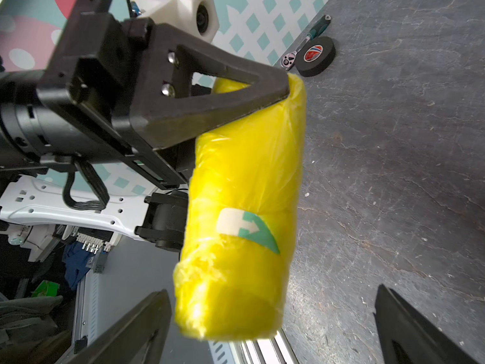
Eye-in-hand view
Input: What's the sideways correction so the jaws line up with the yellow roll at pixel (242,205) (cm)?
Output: Around 1.3 cm left.
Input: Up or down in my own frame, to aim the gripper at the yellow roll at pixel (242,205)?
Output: It's up in the gripper's frame.
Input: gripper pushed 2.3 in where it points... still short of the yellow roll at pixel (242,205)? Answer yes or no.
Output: no
